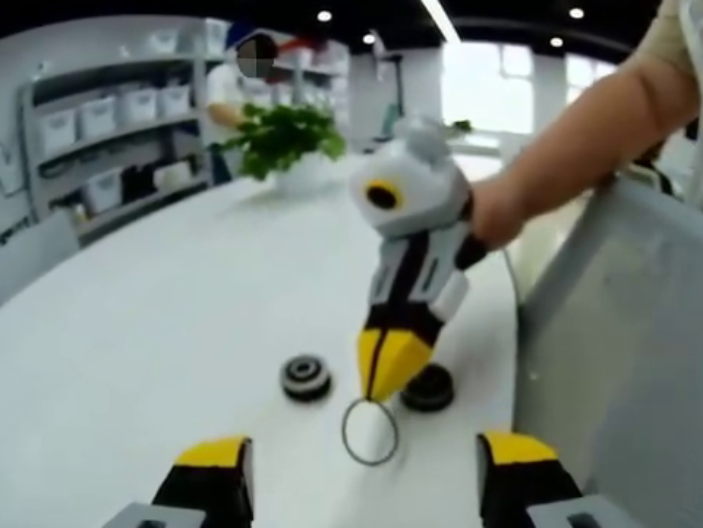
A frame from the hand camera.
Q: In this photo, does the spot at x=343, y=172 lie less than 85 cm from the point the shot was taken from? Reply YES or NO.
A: NO
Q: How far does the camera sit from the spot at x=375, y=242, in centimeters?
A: about 52.4 cm
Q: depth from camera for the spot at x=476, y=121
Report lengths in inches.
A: about 163.7 in
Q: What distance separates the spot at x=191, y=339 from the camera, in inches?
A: about 12.5 in
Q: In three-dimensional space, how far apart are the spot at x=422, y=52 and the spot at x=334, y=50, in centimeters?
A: about 147.6 cm
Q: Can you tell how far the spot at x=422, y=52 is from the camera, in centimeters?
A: about 406.5 cm
